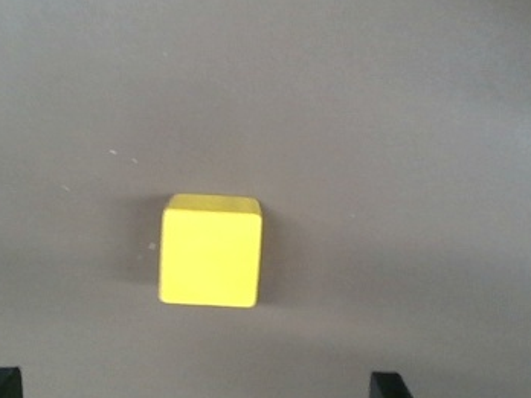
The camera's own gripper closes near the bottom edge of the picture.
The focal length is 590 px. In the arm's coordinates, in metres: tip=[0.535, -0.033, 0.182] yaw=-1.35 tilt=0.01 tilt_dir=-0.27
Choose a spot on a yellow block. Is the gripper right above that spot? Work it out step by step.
Yellow block: at (211, 231)
Where the gripper would land: (215, 261)
Gap right in the picture ≈ -0.002 m
Gap up in the picture ≈ 0.016 m
Picture right, in the arm's axes = (cos(yaw), sin(yaw)) = (cos(-1.35), sin(-1.35)) = (0.219, -0.976)
Picture up, in the arm's axes = (-sin(yaw), cos(yaw)) = (0.976, 0.219)
Move = gap right * picture right + gap up * picture up = -0.002 * (0.219, -0.976) + 0.016 * (0.976, 0.219) = (0.015, 0.005) m
New position = tip + move = (0.535, -0.033) + (0.015, 0.005) = (0.550, -0.028) m
Distance to move = sqrt(0.015^2 + 0.005^2) = 0.016 m
Lined up (within 0.02 m)? 0.016 < 0.02, so yes
